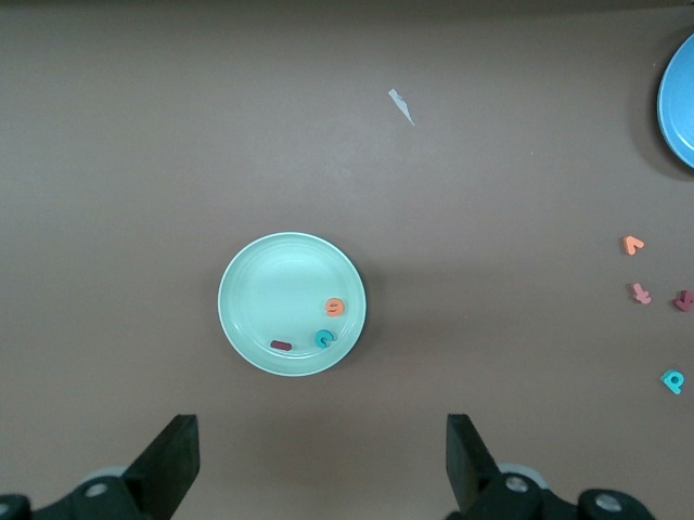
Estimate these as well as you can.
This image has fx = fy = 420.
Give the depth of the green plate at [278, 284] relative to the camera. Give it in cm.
58.1 centimeters
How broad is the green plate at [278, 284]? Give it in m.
0.199 meters
